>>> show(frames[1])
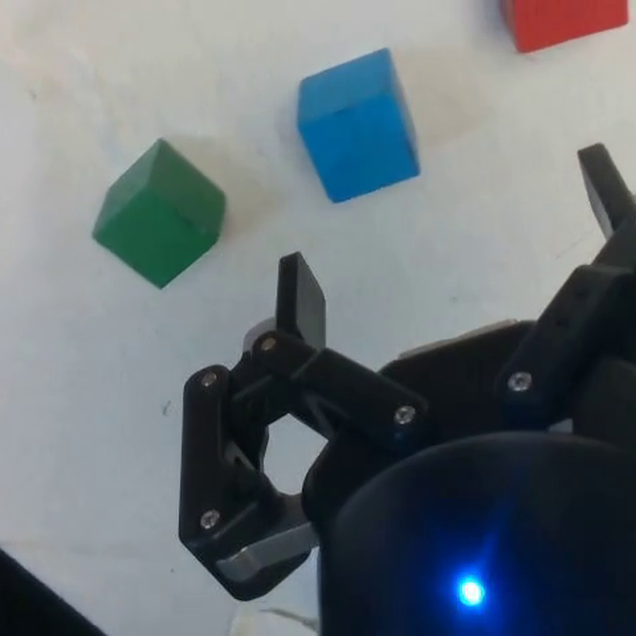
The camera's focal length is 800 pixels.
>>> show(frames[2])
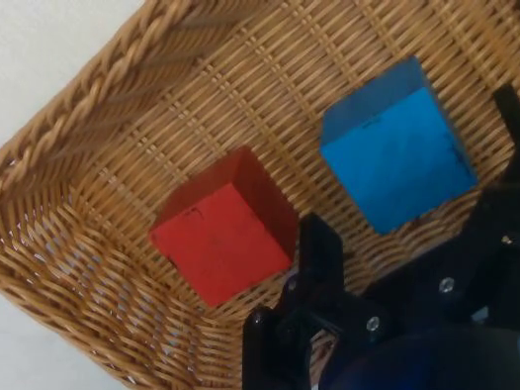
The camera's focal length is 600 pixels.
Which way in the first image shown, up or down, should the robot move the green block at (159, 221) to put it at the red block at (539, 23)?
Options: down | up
up
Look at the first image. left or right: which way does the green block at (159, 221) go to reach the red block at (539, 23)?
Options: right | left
right
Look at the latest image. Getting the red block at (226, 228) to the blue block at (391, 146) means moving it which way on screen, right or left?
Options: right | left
right
